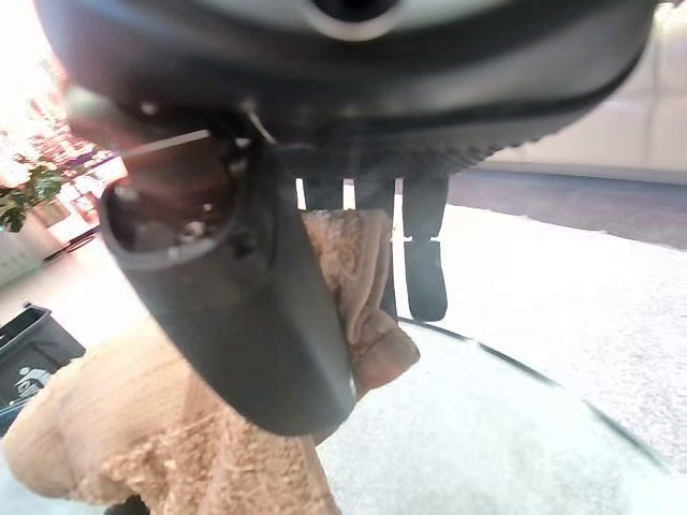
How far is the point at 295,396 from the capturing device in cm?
8.2

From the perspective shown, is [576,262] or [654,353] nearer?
[654,353]

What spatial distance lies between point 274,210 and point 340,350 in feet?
0.135

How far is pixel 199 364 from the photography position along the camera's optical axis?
0.075 meters

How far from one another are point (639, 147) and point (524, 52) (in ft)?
2.919

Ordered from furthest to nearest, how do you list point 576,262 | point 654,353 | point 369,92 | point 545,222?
point 545,222 → point 576,262 → point 654,353 → point 369,92

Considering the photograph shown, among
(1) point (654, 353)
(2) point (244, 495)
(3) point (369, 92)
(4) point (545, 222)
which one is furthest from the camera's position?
(4) point (545, 222)

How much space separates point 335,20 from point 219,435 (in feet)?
0.320

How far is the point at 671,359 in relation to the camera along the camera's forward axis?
0.413 m

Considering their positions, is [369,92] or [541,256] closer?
[369,92]

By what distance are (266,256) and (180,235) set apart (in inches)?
0.66

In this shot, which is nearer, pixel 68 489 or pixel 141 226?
pixel 141 226

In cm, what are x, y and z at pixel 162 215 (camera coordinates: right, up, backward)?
(-3.5, 1.0, -6.3)

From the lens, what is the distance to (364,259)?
0.282ft

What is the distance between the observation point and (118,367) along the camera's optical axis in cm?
9.9

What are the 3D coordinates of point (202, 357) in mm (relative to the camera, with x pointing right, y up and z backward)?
(-33, -21, -74)

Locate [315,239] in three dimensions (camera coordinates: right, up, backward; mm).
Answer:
(-8, 7, -87)

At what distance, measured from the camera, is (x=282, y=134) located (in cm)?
6.3

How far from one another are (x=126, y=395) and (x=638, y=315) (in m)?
0.632

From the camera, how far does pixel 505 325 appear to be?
56.8 cm

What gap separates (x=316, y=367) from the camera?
8.1cm

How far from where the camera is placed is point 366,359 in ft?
0.294

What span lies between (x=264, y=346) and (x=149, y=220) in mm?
36
